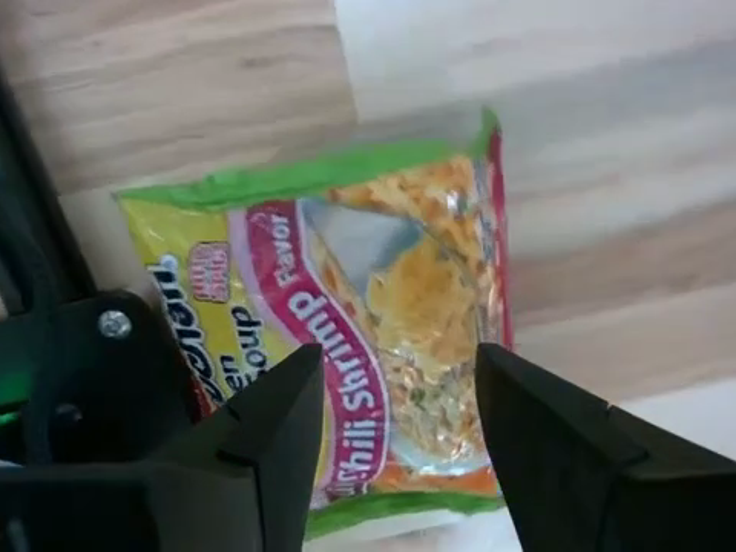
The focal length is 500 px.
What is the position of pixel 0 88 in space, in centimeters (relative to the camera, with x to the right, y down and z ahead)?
(-10.9, -5.6, 14.4)

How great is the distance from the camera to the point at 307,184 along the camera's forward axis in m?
0.137

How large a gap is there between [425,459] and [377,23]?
5.38 inches

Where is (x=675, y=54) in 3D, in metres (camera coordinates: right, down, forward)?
(0.099, -0.072, 0.163)

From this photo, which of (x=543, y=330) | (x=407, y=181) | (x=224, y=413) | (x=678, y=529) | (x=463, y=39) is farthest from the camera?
(x=543, y=330)

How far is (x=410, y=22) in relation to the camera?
0.495 ft

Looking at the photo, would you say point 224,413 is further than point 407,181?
No

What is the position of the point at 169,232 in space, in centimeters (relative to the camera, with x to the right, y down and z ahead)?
(-5.7, -1.2, 14.0)

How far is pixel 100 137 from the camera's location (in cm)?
15.2

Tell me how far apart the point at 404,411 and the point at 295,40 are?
0.118 m

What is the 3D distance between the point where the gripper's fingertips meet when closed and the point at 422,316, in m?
0.036

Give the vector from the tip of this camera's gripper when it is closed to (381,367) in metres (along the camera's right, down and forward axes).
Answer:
(-0.003, 0.007, 0.039)

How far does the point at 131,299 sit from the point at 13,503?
13.4 centimetres

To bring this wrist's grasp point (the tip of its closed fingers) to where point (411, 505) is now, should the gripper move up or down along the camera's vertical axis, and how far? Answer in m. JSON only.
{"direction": "down", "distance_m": 0.063}

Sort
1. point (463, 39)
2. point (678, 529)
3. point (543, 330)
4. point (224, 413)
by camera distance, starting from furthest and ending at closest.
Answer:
point (543, 330), point (463, 39), point (224, 413), point (678, 529)

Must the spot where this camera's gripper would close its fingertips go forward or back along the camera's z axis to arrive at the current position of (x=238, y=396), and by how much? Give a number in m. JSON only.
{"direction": "back", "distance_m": 0.031}

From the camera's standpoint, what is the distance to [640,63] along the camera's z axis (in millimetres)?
162

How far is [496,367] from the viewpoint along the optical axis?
94 millimetres

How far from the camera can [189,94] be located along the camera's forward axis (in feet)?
0.494

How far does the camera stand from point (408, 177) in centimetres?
13.3

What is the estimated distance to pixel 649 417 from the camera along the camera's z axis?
0.682ft

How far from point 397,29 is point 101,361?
0.464ft

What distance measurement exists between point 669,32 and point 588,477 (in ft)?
0.512

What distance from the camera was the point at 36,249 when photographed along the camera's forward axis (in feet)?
0.497

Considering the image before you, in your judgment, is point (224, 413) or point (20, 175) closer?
point (224, 413)

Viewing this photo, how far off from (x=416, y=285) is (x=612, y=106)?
0.093 m

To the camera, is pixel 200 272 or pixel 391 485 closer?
pixel 200 272
